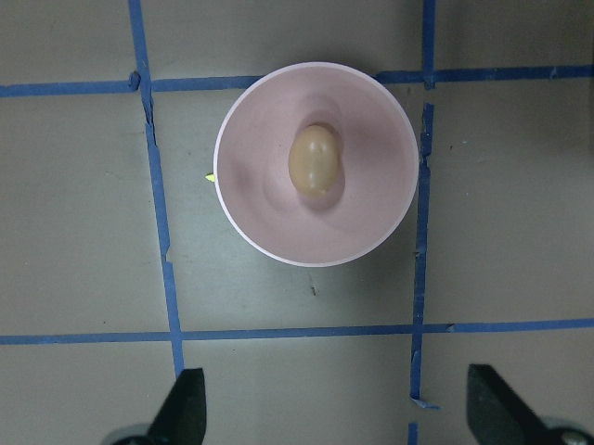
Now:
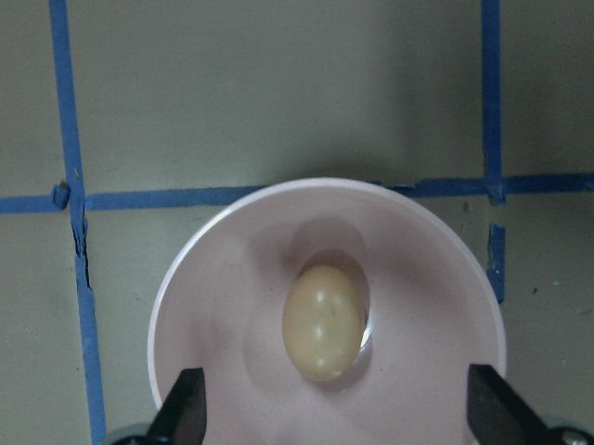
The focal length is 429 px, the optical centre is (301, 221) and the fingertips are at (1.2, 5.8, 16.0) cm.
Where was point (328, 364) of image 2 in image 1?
[317, 186]
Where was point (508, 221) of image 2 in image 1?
[436, 100]
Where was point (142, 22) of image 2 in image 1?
out of view
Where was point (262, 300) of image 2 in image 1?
[274, 152]
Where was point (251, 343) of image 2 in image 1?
[268, 179]
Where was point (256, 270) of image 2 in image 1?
[271, 131]
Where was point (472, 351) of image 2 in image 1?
[403, 182]
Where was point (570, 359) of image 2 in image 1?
[471, 191]
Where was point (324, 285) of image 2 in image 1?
[315, 137]
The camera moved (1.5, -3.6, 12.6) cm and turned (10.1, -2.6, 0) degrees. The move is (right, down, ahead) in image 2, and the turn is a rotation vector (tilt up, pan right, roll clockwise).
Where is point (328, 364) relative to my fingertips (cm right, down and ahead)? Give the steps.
Match in image 1: (317, 186)
Lens distortion: small
With the camera's turn undone = (317, 186) rotated by (-10.1, 2.6, 0) degrees = (337, 262)
Shift in y = 262 − 364 = -102 px
Pixels from centre = 262 − 221 = 41 px
Depth = (focal length × move down − pixels from centre × move ahead) / shift = (429 × (-3.6) − 41 × 12.6) / (-102) = (-1544.4 − 516.6) / (-102) = -2061 / (-102) = 20.2 cm
Right of the camera = (x − centre x) × depth / focal length = (328 − 301) × 20.2 / 429 = 1.3 cm
Down from the camera = (y − centre y) × depth / focal length = (364 − 221) × 20.2 / 429 = 6.7 cm
Offset = (right, down, depth) − fingertips = (1.3, 6.7, 20.2) − (1.2, 5.8, 16.0) = (0.1, 0.9, 4.2) cm
Would the fingertips close on that exact spot? no
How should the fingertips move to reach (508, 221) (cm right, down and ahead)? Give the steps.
Match in image 1: (436, 100)
Lens distortion: small
With the camera's turn undone = (436, 100) rotated by (-10.1, 2.6, 0) degrees = (453, 177)
Shift in x = 453 − 508 = -55 px
Pixels from centre = 453 − 301 = 152 px
Depth = (focal length × move right − pixels from centre × move ahead) / shift = (429 × 1.5 − 152 × 12.6) / (-55) = (643.5 − 1915.2) / (-55) = -1271.7 / (-55) = 23.1 cm
Right of the camera = (x − centre x) × depth / focal length = (508 − 301) × 23.1 / 429 = 11.1 cm
Down from the camera = (y − centre y) × depth / focal length = (221 − 221) × 23.1 / 429 = 0.0 cm
Offset = (right, down, depth) − fingertips = (11.1, 0.0, 23.1) − (1.2, 5.8, 16.0) = (9.9, -5.8, 7.1) cm
Would the fingertips close on that exact spot? no
